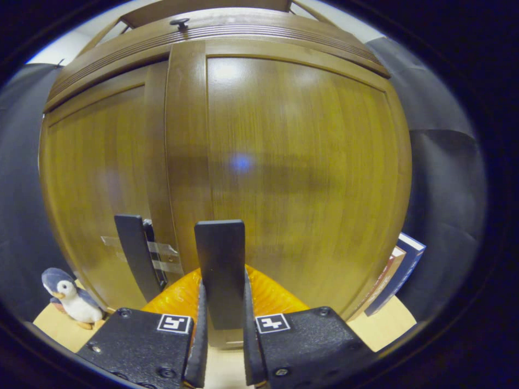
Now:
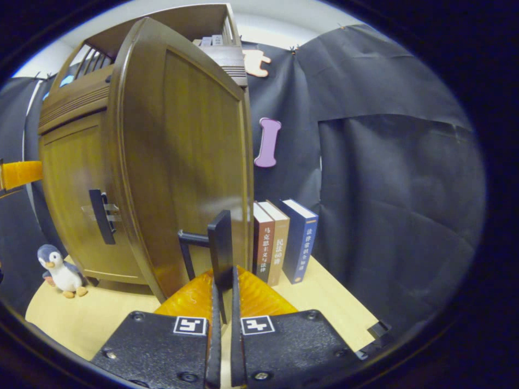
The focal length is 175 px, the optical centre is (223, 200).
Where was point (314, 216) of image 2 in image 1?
[423, 247]
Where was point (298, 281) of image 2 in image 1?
[375, 313]
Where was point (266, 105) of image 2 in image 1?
hidden
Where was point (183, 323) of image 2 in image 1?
on the gripper
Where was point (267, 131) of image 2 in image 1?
hidden
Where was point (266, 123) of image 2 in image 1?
hidden
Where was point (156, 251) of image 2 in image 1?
moved
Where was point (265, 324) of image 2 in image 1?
on the gripper
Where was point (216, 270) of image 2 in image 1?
on the gripper
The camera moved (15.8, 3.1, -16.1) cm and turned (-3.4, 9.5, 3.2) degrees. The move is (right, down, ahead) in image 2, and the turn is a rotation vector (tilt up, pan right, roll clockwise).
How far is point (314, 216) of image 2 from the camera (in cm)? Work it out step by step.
Match in image 1: (423, 247)
Lens distortion: too large to triangulate
Estimated depth ≈ 38.4 cm
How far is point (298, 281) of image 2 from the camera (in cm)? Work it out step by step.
Match in image 1: (375, 313)
Lens distortion: too large to triangulate
Estimated depth ≈ 47.5 cm
